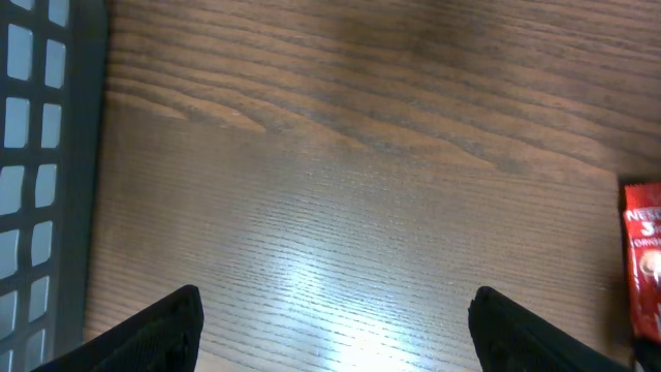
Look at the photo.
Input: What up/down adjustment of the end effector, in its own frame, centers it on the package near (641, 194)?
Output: Move the gripper 0.028 m down.
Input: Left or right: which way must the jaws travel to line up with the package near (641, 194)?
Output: It's right for the package near (641, 194).
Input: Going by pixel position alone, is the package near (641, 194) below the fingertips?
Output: No.
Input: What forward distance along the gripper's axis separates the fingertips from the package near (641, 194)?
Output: 0.123 m forward.
